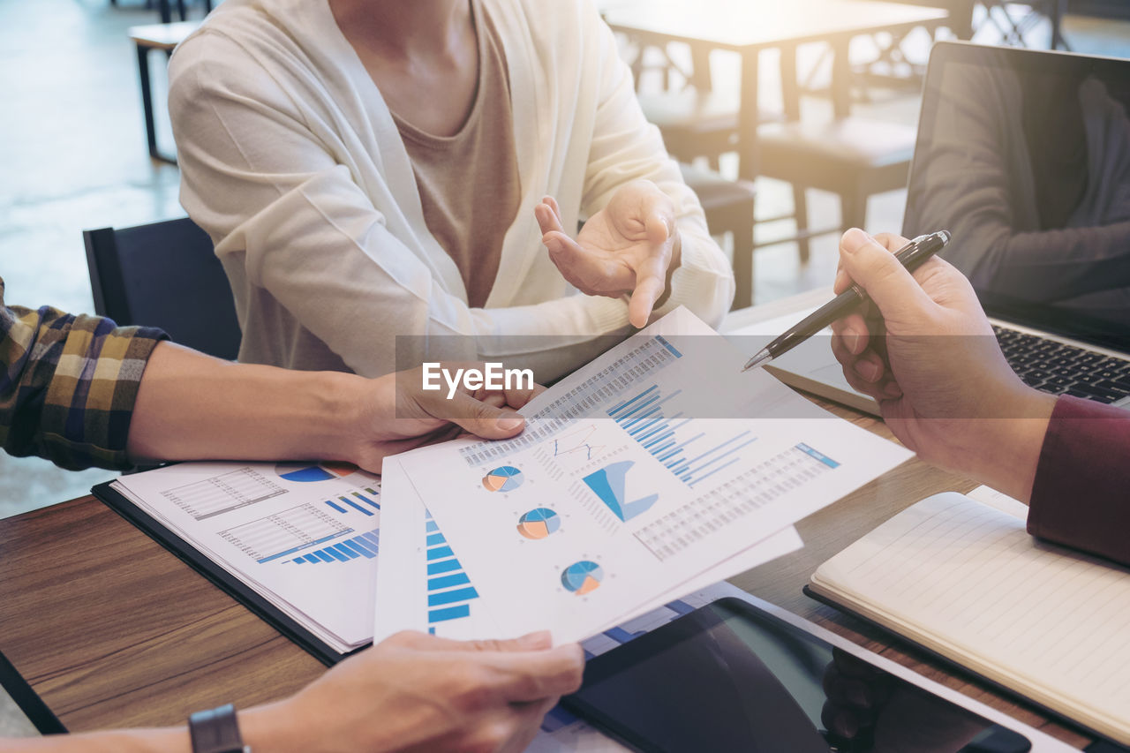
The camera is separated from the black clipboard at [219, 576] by 106.3 centimeters.
